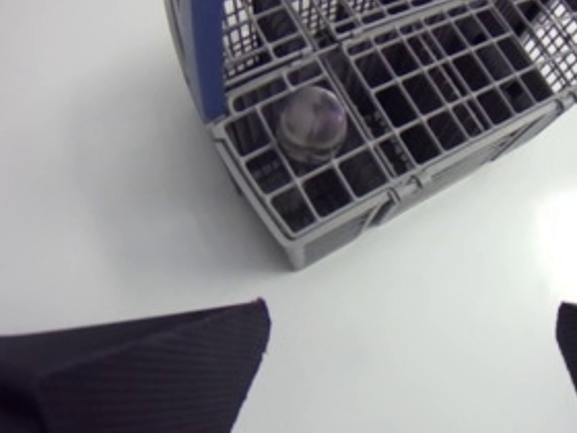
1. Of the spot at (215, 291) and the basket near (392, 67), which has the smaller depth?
The nearer one is the basket near (392, 67).
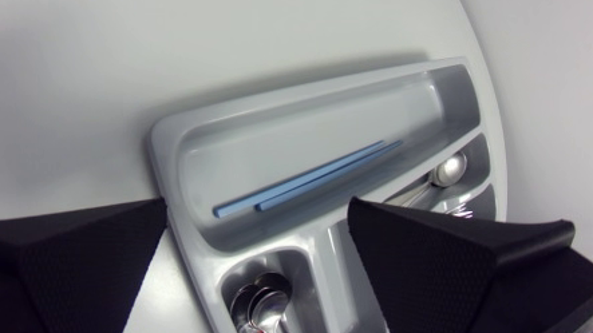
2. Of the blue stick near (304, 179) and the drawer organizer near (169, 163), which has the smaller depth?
The nearer one is the drawer organizer.
